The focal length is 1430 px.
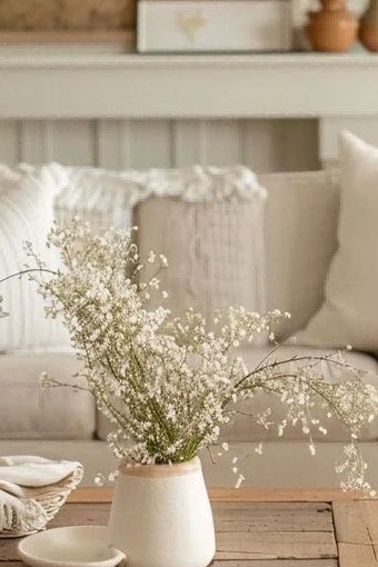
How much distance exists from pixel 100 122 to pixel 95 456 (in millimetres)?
2290

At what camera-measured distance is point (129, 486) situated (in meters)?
1.89

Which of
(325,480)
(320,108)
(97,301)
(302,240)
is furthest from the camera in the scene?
(320,108)

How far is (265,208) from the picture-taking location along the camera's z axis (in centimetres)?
358

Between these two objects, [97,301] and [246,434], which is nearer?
[97,301]

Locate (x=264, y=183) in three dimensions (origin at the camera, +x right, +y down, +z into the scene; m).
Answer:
(0.19, -0.25, 3.62)

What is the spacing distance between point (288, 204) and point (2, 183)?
28.0 inches

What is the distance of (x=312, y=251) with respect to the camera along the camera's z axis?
355 centimetres

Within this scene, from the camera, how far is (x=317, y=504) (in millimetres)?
2254

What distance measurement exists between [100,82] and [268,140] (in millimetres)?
646

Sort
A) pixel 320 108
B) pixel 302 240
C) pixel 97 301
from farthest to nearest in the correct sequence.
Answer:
1. pixel 320 108
2. pixel 302 240
3. pixel 97 301

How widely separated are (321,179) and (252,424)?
87cm

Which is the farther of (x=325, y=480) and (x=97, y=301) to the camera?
(x=325, y=480)

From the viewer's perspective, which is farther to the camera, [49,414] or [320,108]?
[320,108]

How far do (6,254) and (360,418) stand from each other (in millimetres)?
1511

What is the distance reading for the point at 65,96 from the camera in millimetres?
4865

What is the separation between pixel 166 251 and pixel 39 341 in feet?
1.34

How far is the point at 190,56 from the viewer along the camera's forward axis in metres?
4.90

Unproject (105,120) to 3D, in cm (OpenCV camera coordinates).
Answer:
(-30, -58, 508)

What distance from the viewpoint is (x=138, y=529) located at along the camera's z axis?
1.88 meters

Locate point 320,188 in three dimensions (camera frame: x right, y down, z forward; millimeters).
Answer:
(333, -240, 3602)

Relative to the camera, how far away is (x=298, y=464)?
300cm

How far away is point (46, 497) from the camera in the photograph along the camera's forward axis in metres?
2.08
